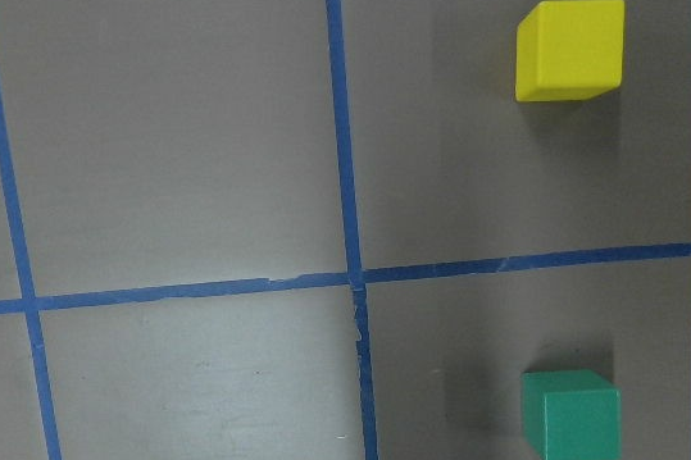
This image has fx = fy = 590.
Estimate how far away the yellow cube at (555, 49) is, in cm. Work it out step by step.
True size ~ 6.2 cm
Edges: (517, 49), (622, 49)
Size in the image = 622 - 517 = 105 px
Depth = focal length * true size / size in the image = 590 * 6.2 / 105 = 34.8 cm
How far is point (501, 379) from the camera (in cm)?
43.3
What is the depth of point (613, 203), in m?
0.411
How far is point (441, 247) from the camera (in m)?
0.419
